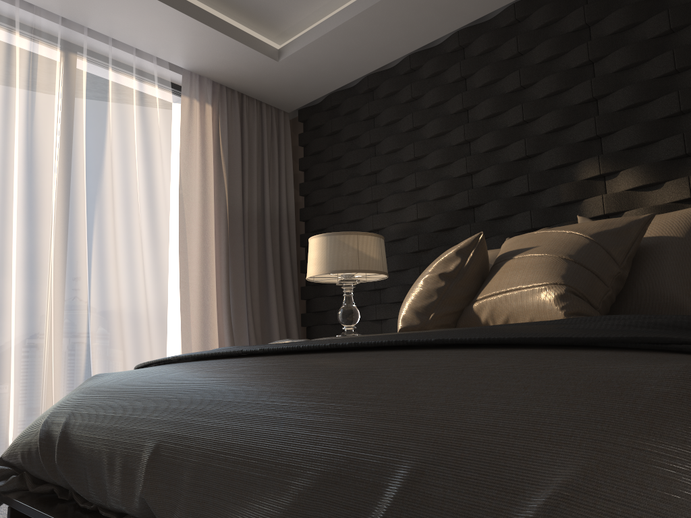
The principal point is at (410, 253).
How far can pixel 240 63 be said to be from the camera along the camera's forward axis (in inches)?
154

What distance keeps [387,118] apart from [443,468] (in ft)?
11.4

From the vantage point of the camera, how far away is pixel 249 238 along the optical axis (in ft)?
13.9

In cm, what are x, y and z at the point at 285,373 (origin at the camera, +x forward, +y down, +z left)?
(106, 22, 23)

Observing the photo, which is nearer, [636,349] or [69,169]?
[636,349]

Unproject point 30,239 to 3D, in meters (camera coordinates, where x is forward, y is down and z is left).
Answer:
(3.05, -0.07, 1.95)

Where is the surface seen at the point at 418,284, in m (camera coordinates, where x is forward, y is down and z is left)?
(2.18, 0.12, -0.03)

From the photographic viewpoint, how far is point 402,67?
3917 millimetres

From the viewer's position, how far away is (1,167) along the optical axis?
9.71ft

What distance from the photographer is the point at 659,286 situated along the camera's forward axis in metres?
1.94

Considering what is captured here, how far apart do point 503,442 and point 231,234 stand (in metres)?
3.70

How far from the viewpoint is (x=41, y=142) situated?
3.11 metres

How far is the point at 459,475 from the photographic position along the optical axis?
0.66 meters

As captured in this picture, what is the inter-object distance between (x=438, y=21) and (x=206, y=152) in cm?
176

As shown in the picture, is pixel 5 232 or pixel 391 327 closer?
pixel 5 232

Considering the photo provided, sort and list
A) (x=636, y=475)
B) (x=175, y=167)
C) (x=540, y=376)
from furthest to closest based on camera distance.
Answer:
(x=175, y=167), (x=540, y=376), (x=636, y=475)

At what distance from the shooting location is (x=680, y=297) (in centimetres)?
189

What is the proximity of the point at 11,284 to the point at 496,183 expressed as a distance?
2.53 meters

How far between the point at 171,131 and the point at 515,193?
2.25 meters

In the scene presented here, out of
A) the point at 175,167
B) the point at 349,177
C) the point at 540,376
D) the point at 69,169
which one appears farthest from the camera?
the point at 349,177

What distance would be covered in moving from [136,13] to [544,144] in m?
2.36

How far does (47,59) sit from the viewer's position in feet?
10.5
